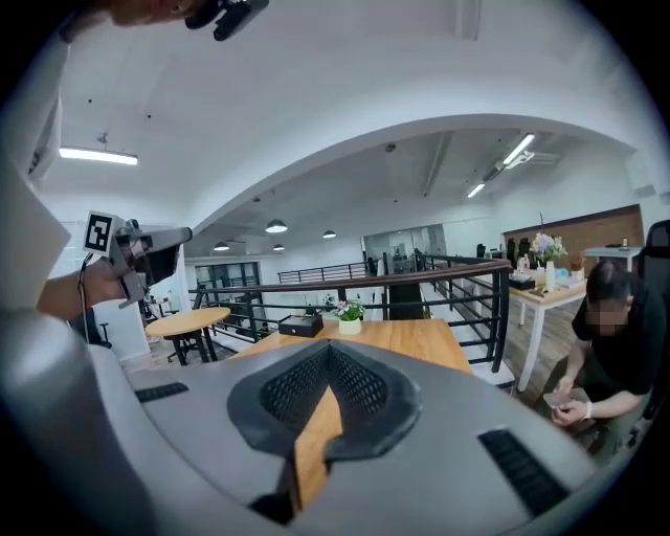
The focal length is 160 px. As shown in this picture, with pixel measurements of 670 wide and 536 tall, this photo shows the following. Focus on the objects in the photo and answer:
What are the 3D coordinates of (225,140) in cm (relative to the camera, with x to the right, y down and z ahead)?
(-168.9, -196.8, 185.4)

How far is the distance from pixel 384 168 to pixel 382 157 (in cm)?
49.3

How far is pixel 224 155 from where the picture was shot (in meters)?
1.906

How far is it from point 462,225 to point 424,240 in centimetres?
153.0

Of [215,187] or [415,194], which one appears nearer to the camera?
[215,187]

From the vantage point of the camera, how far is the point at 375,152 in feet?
10.415

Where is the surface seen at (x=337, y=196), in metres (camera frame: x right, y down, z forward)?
(0.213, -2.392, 5.321)

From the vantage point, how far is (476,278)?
138.2 cm

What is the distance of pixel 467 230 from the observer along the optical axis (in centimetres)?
462.9

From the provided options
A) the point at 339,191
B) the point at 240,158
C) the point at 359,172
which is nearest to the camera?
the point at 240,158

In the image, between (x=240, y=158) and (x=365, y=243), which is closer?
(x=240, y=158)

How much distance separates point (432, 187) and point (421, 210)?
0.944 m

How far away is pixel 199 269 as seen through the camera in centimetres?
493.9

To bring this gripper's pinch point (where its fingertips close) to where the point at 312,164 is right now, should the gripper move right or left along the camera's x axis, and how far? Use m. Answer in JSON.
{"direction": "left", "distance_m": 0.184}

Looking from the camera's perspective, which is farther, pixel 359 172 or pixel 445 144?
pixel 359 172

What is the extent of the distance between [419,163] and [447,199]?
7.806 feet

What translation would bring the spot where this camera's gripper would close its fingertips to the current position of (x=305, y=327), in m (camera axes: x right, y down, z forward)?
(-0.145, 0.311, 0.762)

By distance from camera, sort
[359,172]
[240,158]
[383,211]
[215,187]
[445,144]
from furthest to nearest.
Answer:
[383,211]
[359,172]
[445,144]
[215,187]
[240,158]

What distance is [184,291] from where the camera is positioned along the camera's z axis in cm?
250.1

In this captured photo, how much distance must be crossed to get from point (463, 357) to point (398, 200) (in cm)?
629.5

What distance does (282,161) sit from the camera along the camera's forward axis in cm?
143.9

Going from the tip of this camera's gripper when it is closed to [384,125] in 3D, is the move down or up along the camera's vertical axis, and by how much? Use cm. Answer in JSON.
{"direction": "up", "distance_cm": 119.7}

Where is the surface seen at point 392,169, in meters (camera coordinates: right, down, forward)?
(1.691, -2.658, 3.880)

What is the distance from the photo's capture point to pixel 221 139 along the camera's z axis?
6.140ft

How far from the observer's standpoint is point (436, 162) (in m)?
3.251

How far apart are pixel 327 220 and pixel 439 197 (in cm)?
460.7

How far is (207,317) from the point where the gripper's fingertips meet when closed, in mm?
1918
